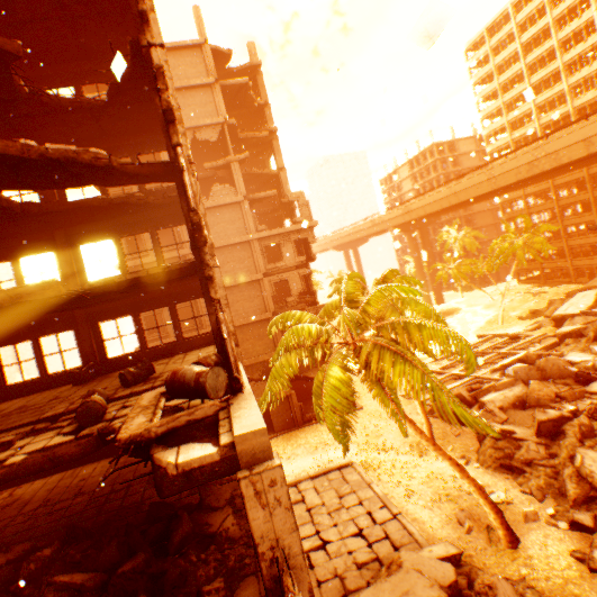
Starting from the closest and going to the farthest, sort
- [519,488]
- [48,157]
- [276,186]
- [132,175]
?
[48,157]
[132,175]
[519,488]
[276,186]

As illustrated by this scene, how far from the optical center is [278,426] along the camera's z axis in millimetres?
28695

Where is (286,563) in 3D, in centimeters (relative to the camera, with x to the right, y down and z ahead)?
(-18, 340, 479)

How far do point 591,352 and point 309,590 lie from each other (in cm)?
2809

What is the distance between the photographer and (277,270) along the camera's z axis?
93.5 feet

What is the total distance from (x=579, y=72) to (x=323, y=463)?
57459 millimetres

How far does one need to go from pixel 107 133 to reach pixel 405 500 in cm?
1998

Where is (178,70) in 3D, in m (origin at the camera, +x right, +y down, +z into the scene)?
(-9.34, -17.61, 26.39)

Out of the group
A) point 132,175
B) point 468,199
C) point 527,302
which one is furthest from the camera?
point 527,302

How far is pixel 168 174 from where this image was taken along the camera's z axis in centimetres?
857

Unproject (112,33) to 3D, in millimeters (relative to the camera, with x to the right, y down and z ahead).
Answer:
(-6520, -9299, 11804)

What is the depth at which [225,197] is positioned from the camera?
89.8 feet

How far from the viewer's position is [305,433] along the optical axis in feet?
90.7

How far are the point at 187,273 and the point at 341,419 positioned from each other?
7.80 metres

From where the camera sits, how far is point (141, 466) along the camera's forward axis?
11.9 meters

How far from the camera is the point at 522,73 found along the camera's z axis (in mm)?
56482

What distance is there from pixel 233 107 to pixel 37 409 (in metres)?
28.7

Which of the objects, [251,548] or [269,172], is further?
[269,172]

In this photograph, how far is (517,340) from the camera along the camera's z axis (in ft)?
121

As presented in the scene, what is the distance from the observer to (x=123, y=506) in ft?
31.7

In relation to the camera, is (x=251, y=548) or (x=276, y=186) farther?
(x=276, y=186)

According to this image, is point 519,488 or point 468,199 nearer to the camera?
point 519,488

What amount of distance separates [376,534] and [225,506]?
34.2ft
